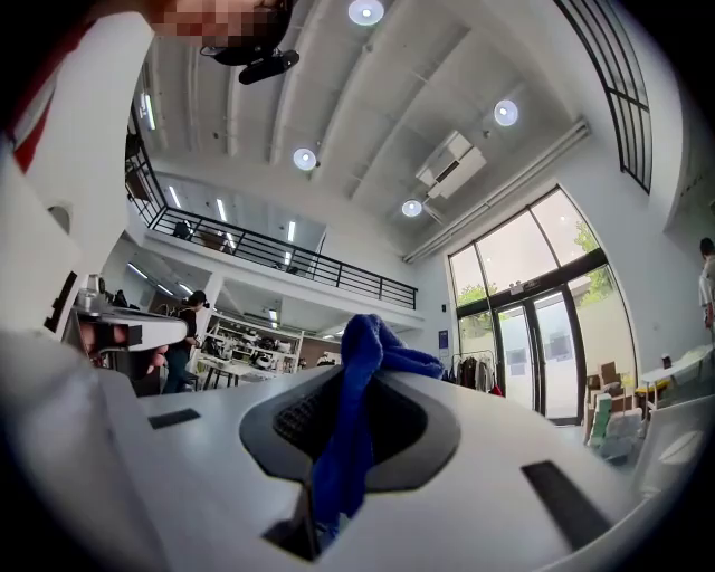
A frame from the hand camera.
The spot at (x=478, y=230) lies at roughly 394.5 centimeters from the camera.
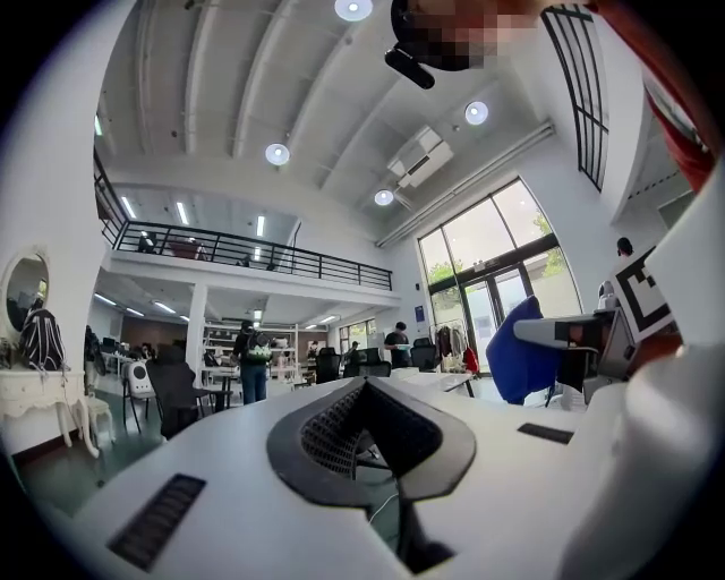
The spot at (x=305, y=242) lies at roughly 483.7 centimeters from the camera.
